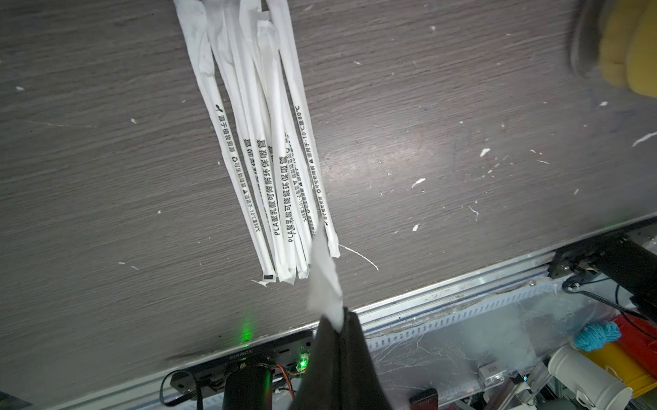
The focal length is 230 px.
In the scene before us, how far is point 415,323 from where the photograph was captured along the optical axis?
38.2 cm

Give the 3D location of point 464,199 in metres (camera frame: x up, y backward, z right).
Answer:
(-0.003, -0.266, 0.150)

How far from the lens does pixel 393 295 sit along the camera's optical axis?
33.5 centimetres

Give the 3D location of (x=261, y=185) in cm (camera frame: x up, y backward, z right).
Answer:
(0.9, -19.6, -6.2)

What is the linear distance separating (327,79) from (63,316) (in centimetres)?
33.1

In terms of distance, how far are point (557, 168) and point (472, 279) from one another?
182 millimetres

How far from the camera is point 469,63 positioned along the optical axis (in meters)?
0.188

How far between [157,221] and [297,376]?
0.312 m

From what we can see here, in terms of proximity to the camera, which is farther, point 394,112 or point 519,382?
point 519,382

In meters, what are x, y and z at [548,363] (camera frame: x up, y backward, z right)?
(-0.431, -0.630, 0.588)

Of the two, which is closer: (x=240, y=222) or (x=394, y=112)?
(x=394, y=112)

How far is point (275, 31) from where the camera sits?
14.2 centimetres

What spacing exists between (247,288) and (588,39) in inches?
15.63

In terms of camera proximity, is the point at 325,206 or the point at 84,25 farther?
the point at 325,206

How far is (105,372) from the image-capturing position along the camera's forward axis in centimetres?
28.4

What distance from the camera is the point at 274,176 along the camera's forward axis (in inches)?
7.54

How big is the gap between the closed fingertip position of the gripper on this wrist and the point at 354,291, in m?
0.228

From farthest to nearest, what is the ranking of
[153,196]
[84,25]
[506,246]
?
[506,246] > [153,196] > [84,25]

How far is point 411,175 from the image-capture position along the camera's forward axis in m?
0.232

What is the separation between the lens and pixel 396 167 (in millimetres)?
223

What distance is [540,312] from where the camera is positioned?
1.557ft

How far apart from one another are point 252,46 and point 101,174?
144mm

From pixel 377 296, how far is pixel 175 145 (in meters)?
0.293

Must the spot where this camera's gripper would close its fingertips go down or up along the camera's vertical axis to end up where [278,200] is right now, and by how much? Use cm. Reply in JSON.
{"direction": "up", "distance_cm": 4.8}

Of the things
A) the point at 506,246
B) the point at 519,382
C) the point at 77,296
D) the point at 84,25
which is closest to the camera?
the point at 84,25

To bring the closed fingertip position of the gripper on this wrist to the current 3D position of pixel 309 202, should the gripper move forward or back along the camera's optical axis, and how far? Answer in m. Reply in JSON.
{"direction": "forward", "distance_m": 0.121}

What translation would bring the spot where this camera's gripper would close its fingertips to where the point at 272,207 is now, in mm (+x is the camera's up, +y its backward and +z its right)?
(41, -110, -56)
